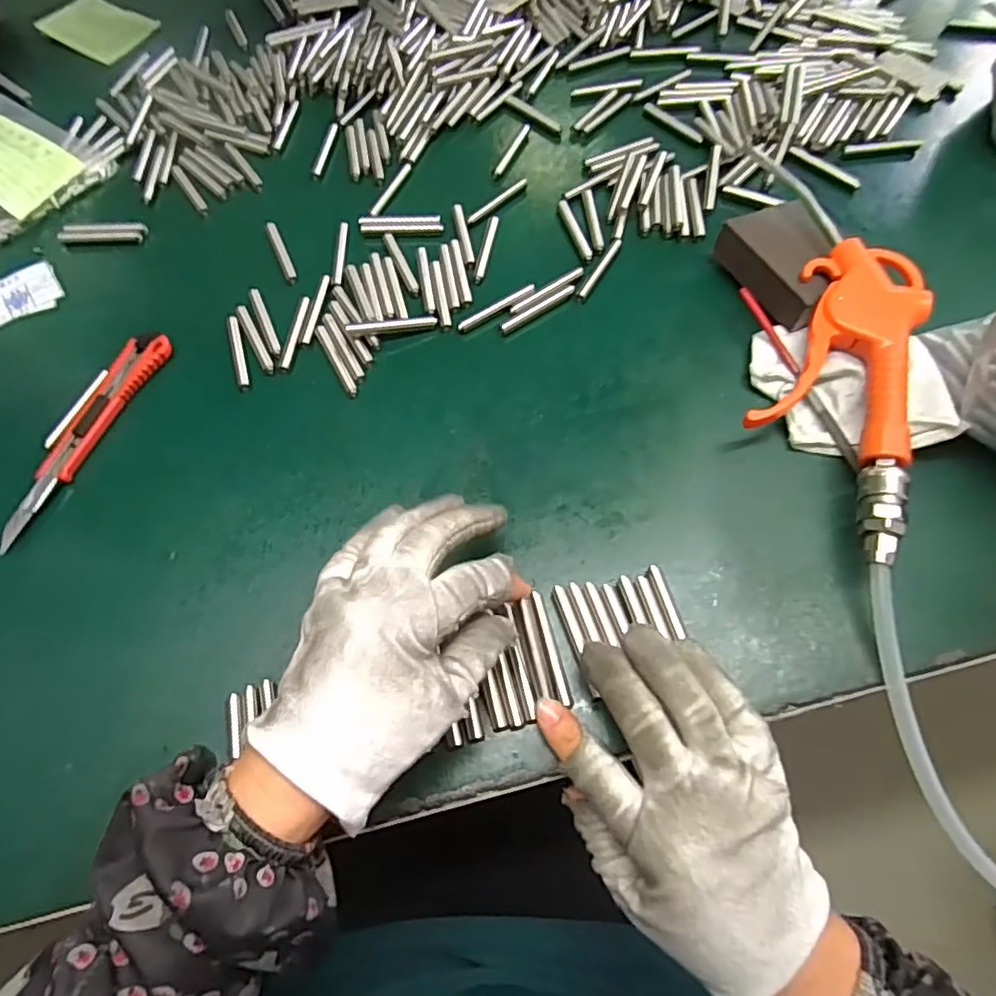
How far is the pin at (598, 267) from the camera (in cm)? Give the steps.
Opposite edges: (620, 239), (578, 300)
Actual size: about 5.0 cm
Size in the image = sqrt((620 - 578)^2 + (300 - 239)^2) = 74 px
Focal length: about 610 px
Distance = focal length * actual size / size in the image = 610 * 5.0 / 74 = 41.2 cm
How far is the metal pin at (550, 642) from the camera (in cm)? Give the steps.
Opposite edges: (534, 590), (563, 704)
Actual size: about 5.9 cm
Size in the image = sqrt((563 - 534)^2 + (704 - 590)^2) = 118 px
Distance = focal length * actual size / size in the image = 610 * 5.9 / 118 = 30.5 cm
